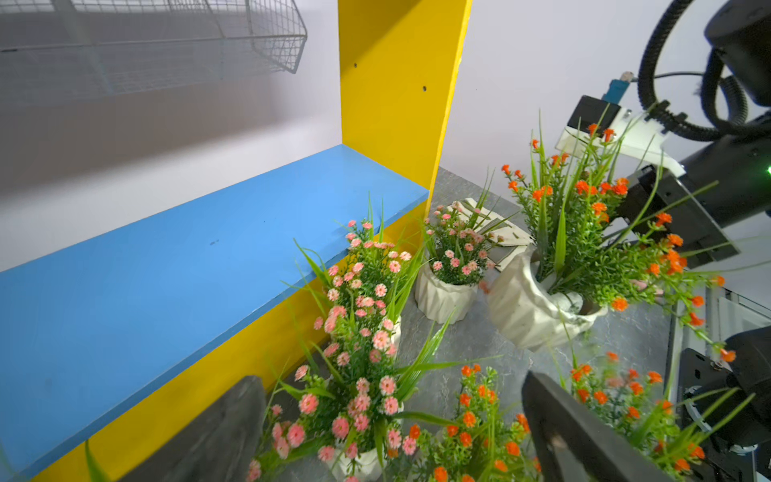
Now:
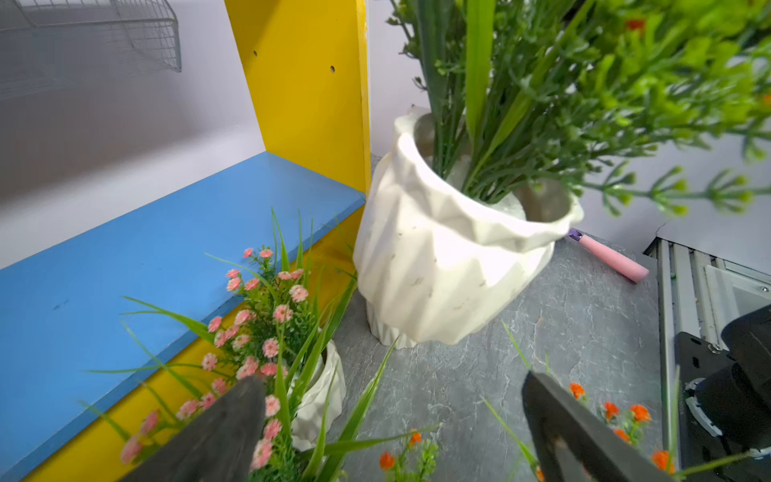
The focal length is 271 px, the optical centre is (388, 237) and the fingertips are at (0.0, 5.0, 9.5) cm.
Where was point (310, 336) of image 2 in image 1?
[401, 291]
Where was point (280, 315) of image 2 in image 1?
[393, 267]
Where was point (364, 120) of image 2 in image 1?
[442, 133]
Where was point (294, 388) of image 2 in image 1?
[393, 322]
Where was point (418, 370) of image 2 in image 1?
[456, 342]
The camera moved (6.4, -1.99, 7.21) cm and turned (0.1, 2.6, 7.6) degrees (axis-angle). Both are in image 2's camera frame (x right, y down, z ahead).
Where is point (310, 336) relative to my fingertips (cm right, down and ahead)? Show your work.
Match in image 1: (401, 291)
Lens distortion: small
Corrected for the turn = (401, 291) rotated by (-0.1, -2.6, -7.6) degrees = (396, 290)
Disparity in x = 396 − 310 = 86 px
Pixels from centre = 396 − 388 = 8 px
Depth = (focal length × move right − pixels from centre × move ahead) / disparity = (271 × 6.4 − 8 × 7.21) / 86 = (1734.4 − 57.68) / 86 = 1676.72 / 86 = 19.5 cm
Right of the camera ≈ -5.6 cm
Down from the camera ≈ 6.6 cm
Offset = (right, down, depth) − fingertips = (-5.6, 6.6, 19.5) − (0.0, 5.0, 9.5) = (-5.6, 1.6, 10.0) cm
Between the fingers? no
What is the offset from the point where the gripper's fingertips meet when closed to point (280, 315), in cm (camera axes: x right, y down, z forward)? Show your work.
Match in image 1: (393, 267)
Lens distortion: small
Corrected for the turn = (393, 267) rotated by (-0.1, -2.6, -7.6) degrees = (385, 267)
Disparity in x = 385 − 280 = 105 px
Pixels from centre = 385 − 388 = -3 px
Depth = (focal length × move right − pixels from centre × move ahead) / disparity = (271 × 6.4 − (-3) × 7.21) / 105 = (1734.4 − (-21.63)) / 105 = 1756.03 / 105 = 16.7 cm
Right of the camera ≈ -6.7 cm
Down from the camera ≈ 4.5 cm
Offset = (right, down, depth) − fingertips = (-6.7, 4.5, 16.7) − (0.0, 5.0, 9.5) = (-6.7, -0.5, 7.2) cm
Between the fingers? no
